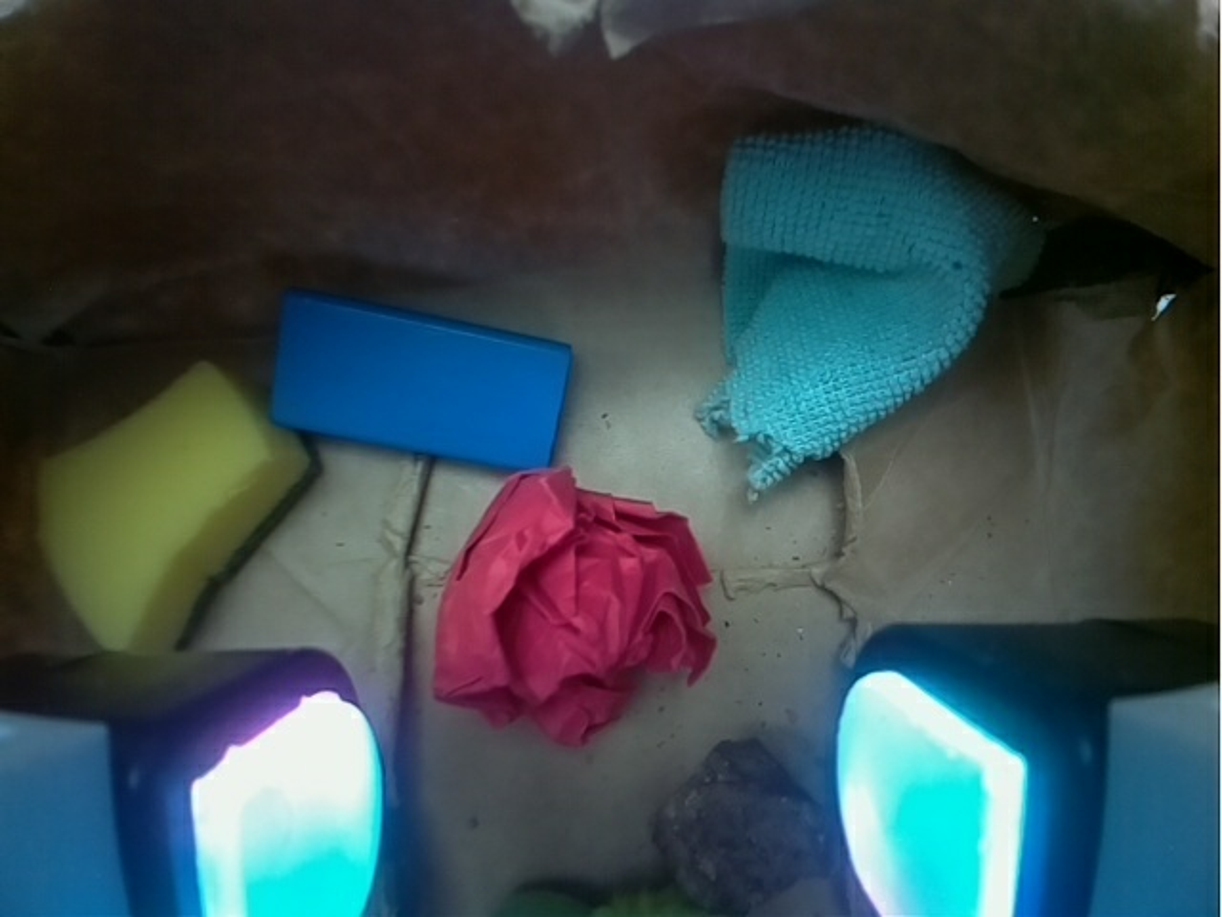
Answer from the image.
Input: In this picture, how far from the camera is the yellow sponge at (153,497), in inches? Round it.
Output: ~5 in.
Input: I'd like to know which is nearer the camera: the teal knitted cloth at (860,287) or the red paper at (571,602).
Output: The red paper.
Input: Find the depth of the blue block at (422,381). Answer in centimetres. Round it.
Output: ~13 cm.
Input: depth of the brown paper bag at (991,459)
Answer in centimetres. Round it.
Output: ~14 cm.
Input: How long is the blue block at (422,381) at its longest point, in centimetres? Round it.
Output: ~6 cm.
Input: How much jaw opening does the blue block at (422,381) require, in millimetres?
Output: ~29 mm.
